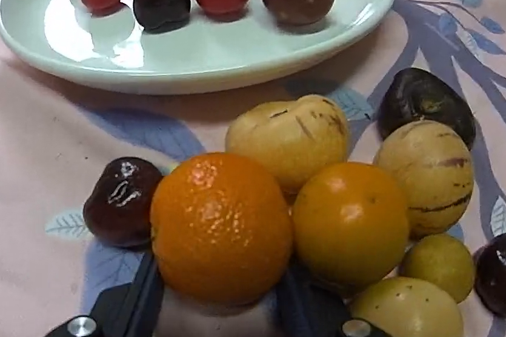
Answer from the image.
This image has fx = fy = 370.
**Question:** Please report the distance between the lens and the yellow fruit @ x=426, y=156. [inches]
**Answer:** Approximately 4.2 in.

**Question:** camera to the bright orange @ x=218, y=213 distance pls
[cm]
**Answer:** Approximately 9.3 cm.

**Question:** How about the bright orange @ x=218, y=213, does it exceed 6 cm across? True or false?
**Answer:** False.

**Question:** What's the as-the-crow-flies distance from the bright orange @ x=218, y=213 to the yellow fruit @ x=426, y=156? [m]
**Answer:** Approximately 0.069 m.

